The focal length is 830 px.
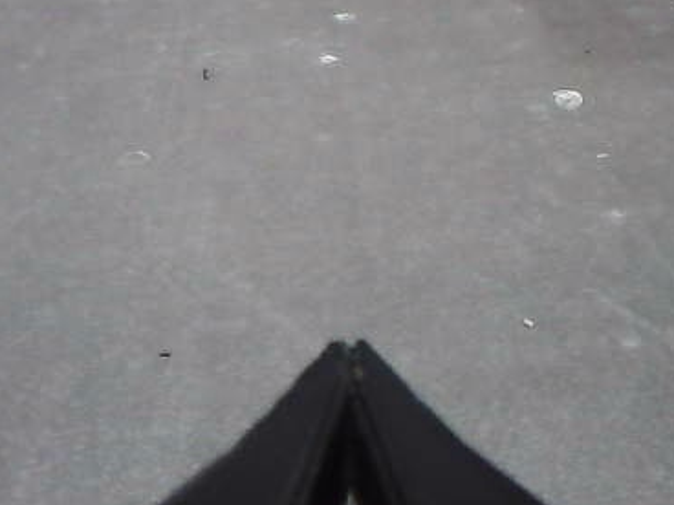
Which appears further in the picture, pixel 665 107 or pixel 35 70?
pixel 35 70

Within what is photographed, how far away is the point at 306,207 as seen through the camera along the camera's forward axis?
0.373 metres

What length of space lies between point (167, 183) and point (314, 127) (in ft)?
0.282

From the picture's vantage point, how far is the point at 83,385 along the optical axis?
0.954 ft

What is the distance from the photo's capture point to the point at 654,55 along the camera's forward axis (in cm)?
48.6

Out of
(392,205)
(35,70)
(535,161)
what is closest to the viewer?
(392,205)

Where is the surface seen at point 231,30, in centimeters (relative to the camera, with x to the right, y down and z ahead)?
(-7.0, -14.9, 54.7)

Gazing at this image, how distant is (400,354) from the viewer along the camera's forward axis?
296mm

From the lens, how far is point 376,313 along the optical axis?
1.029 feet

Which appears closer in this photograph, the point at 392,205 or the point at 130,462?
the point at 130,462

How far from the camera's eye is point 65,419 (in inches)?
10.97

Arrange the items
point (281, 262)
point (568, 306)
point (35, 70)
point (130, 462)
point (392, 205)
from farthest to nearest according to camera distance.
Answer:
point (35, 70)
point (392, 205)
point (281, 262)
point (568, 306)
point (130, 462)

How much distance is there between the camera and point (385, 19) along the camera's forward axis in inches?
21.75

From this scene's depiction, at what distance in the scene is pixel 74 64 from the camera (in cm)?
50.9

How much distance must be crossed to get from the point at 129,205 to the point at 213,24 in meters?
0.220

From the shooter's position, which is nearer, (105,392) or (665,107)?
(105,392)

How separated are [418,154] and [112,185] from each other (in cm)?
14.8

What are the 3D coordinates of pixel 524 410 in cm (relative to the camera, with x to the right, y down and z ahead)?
(6.1, 5.1, 27.4)

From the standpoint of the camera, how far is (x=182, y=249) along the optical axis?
0.351 metres

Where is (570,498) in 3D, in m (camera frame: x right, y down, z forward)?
(0.068, 0.071, 0.247)

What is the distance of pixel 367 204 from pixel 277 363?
105 millimetres

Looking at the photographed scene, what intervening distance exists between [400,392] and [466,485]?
0.076ft

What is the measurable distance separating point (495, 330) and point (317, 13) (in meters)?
0.331
